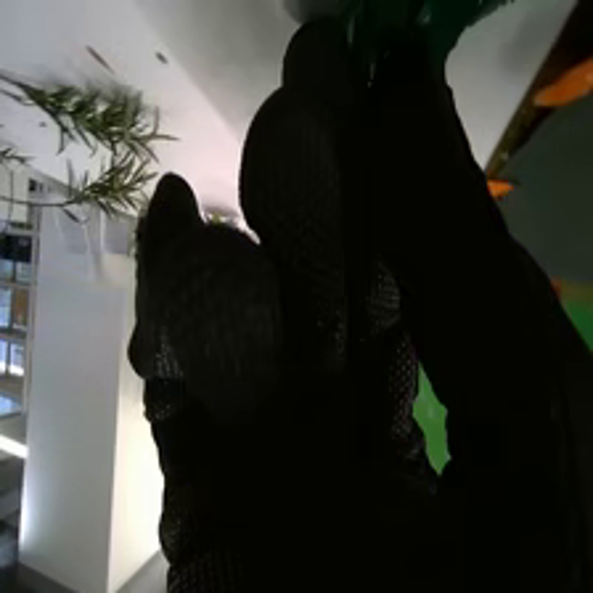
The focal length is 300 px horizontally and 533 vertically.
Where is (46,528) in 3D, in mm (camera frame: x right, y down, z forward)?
(-2535, 1317, 2972)

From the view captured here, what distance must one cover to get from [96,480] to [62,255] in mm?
1323

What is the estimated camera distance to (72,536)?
2913mm

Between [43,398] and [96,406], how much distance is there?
0.631 metres

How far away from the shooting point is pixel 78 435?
294.4 centimetres

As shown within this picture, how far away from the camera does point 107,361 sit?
291.3cm

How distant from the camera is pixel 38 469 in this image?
3.017 metres

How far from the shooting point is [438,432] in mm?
1276

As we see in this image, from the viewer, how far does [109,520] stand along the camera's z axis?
9.367 feet

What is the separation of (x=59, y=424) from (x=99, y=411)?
46.8 cm

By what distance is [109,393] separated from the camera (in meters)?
2.902

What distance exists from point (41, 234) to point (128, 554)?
6.788 ft

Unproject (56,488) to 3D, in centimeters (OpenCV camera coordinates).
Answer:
(-242.8, 109.3, 296.7)

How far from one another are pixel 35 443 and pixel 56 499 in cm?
40.9

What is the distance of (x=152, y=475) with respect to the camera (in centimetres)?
329.0

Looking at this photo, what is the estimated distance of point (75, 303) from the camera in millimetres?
2980

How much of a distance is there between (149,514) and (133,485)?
32.9cm

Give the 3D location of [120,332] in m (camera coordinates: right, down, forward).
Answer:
(-1.747, 0.208, 2.902)
